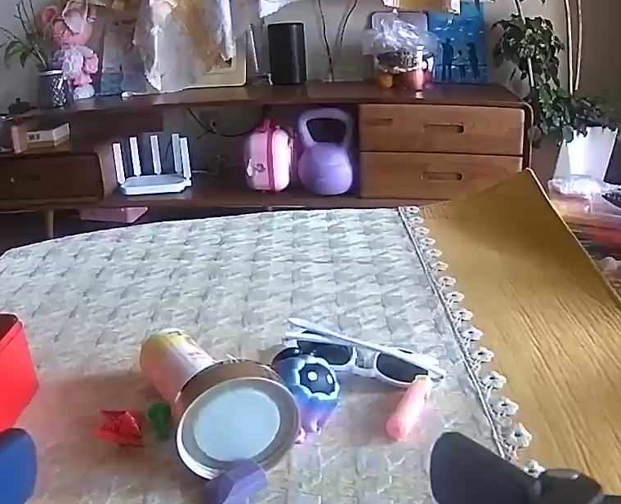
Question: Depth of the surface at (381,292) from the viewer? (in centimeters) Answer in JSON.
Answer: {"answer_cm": 58.8}

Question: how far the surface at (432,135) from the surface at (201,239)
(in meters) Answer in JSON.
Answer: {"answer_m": 1.183}

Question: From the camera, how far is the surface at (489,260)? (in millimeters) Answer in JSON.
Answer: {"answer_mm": 650}

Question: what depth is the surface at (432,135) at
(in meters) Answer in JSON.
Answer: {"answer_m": 1.751}

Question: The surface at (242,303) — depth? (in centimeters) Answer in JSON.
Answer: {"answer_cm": 57.5}

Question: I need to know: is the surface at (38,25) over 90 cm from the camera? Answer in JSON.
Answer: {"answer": true}

